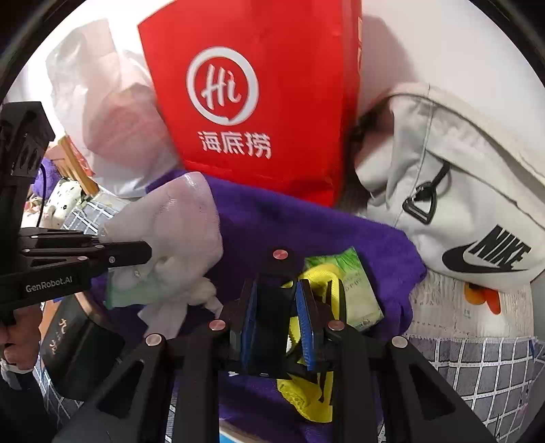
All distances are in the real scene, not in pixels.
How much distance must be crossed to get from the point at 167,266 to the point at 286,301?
10.8 cm

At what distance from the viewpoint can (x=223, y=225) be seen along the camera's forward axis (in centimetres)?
24.8

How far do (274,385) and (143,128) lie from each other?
0.355 m

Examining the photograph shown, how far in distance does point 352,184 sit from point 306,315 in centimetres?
23.3

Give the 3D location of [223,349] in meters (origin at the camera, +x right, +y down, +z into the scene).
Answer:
(-0.020, 0.043, 0.067)

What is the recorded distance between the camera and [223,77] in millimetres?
150

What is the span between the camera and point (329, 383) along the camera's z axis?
88mm

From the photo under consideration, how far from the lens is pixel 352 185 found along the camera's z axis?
27.3 cm

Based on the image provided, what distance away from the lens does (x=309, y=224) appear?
0.223 metres

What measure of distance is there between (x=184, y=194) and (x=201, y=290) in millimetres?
88

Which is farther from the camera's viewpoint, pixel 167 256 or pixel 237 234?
pixel 237 234

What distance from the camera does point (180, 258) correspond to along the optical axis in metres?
0.164

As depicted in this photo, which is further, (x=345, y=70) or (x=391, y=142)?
(x=391, y=142)

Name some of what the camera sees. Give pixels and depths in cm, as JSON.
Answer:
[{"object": "yellow strap", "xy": [320, 276], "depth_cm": 12.7}]

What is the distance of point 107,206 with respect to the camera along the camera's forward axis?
303 millimetres

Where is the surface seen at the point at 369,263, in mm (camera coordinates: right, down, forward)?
(89, 31, 188)

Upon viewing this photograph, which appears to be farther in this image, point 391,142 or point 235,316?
point 391,142

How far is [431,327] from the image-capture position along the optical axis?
15.3 centimetres
